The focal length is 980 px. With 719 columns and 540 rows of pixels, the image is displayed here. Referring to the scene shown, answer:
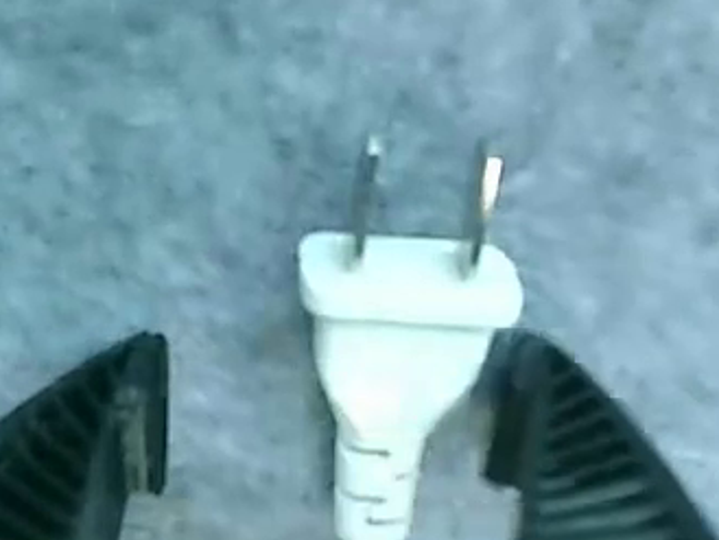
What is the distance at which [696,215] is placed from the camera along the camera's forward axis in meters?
0.121

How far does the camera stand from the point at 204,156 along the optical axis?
109mm

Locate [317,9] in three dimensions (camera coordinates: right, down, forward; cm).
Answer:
(-0.4, -2.8, 10.4)

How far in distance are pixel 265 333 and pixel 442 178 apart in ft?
0.092

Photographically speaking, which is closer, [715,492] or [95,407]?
[95,407]

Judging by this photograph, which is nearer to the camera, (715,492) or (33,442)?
(33,442)

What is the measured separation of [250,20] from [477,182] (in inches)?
1.27

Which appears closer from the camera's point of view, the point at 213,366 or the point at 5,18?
the point at 5,18

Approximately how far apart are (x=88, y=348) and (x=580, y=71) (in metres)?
0.065

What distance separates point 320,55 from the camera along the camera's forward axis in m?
0.106

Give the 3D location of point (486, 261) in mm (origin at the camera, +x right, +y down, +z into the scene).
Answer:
(14, -1, 116)

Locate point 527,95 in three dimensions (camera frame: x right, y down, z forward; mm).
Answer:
(19, -20, 111)

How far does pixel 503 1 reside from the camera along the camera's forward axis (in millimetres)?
106

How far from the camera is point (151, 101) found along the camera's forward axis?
10.5cm

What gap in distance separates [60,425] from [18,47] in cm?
4.1

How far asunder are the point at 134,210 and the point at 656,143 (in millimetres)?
60

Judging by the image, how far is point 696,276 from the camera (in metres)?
0.124

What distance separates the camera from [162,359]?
0.118m

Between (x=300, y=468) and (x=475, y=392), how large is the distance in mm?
24

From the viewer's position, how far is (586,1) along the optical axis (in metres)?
0.108

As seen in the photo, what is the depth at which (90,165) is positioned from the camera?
10.7 centimetres
